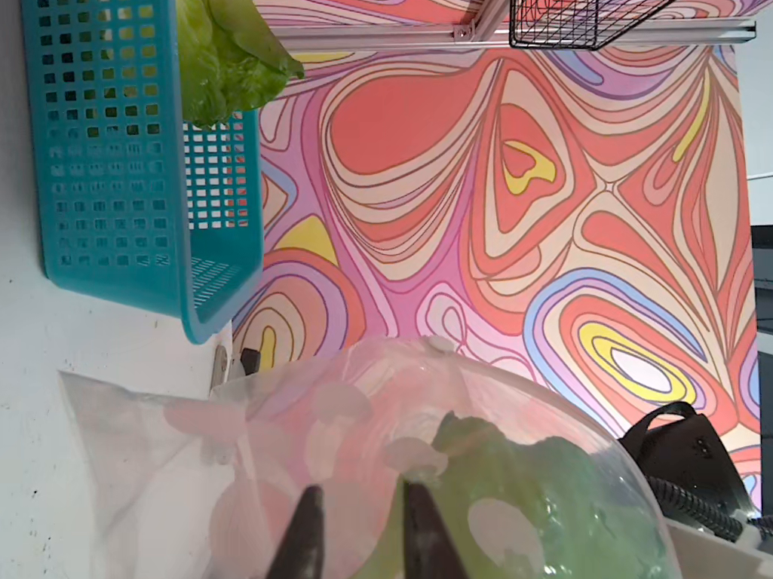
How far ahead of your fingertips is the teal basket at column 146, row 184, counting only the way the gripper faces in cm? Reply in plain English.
22.2 cm forward.
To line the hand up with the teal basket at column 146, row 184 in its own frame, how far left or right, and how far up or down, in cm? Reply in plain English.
Move the gripper 13.1 cm left and 2.8 cm down.
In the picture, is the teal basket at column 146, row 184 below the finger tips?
No.
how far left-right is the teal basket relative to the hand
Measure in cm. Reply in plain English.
From here, 13.1 cm left.
